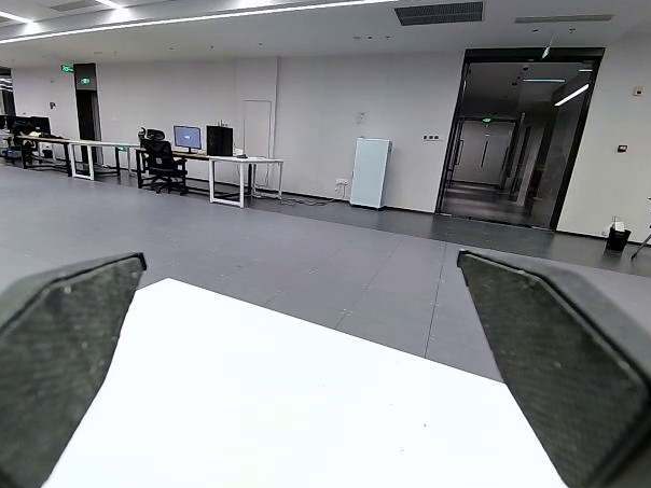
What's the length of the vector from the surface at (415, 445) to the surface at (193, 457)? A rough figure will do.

about 0.20 metres

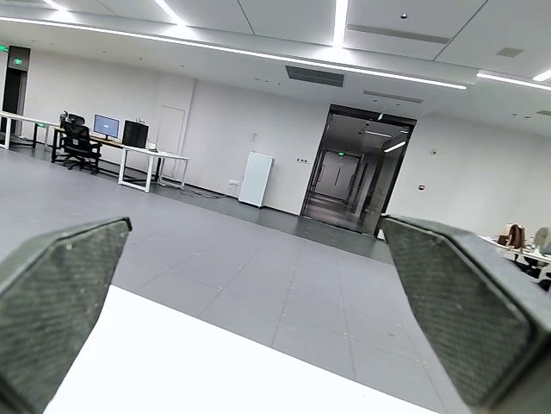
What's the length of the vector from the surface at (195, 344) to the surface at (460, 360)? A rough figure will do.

about 0.43 metres

